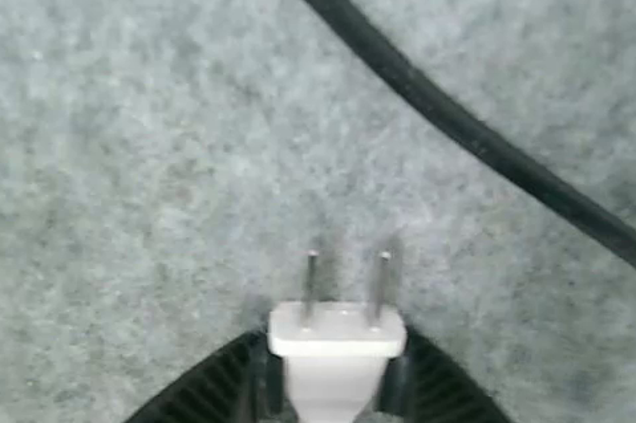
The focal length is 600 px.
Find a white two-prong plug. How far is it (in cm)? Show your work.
Pixel: (336, 348)
Opposite edges: (285, 375), (403, 349)
Size in the image = √((403 - 285)² + (375 - 349)²) = 121 px
Real size ≈ 2.2 cm
Depth = focal length × real size / size in the image = 600 × 2.2 / 121 = 10.9 cm
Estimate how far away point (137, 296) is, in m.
0.114
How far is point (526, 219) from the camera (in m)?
0.116
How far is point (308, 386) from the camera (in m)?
0.112
